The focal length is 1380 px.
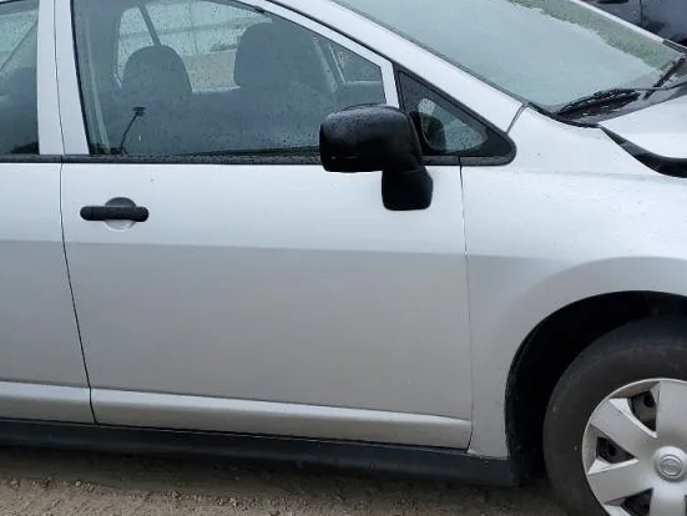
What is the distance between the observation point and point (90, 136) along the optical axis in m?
4.14

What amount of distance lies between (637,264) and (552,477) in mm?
651

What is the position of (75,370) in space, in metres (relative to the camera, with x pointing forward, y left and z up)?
(4.24, 0.82, -0.35)

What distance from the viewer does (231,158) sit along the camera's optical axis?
3920mm

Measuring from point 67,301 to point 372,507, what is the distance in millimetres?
1121

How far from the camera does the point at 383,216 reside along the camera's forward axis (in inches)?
144

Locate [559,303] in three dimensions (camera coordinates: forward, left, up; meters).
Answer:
(3.48, -0.54, -0.11)

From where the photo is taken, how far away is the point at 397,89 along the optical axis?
373 centimetres

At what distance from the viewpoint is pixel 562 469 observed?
359 centimetres

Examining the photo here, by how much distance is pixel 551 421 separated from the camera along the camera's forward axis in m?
3.58

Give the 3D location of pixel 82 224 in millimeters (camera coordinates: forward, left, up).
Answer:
(4067, 768, 97)

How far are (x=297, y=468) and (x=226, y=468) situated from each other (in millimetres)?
448

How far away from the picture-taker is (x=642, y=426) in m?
3.45

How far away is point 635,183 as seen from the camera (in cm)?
344

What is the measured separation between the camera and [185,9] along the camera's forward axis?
161 inches

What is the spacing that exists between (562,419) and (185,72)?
4.95ft
